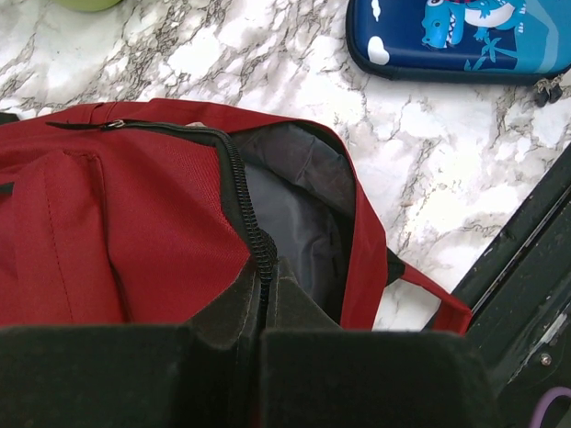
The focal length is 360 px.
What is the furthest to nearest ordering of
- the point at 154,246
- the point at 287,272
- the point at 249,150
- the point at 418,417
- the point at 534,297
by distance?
the point at 534,297 > the point at 249,150 > the point at 154,246 > the point at 287,272 > the point at 418,417

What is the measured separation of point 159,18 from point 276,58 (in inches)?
5.15

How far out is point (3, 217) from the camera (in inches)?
10.87

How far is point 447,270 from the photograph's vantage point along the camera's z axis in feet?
1.192

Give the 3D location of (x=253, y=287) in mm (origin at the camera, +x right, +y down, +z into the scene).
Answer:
(-9, 22, 105)

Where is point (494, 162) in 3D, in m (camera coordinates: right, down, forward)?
(0.216, -0.054, 0.371)

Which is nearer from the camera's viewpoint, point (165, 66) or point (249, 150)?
point (249, 150)

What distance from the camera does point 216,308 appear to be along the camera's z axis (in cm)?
9.0

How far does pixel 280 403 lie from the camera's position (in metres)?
0.029

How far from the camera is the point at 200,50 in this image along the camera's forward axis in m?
0.377

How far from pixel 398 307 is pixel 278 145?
0.201 meters

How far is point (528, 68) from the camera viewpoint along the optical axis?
33.9 cm

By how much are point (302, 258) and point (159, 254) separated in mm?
128

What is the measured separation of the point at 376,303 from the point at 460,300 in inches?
4.84

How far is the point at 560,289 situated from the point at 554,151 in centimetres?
14.4

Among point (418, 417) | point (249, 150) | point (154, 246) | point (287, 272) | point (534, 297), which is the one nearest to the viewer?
point (418, 417)

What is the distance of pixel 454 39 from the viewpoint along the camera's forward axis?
33.5cm

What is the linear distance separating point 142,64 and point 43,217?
8.13 inches

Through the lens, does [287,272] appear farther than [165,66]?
No

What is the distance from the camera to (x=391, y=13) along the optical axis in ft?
1.108

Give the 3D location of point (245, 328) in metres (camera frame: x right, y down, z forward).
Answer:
(-0.009, 0.025, 0.077)

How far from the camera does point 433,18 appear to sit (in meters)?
0.336
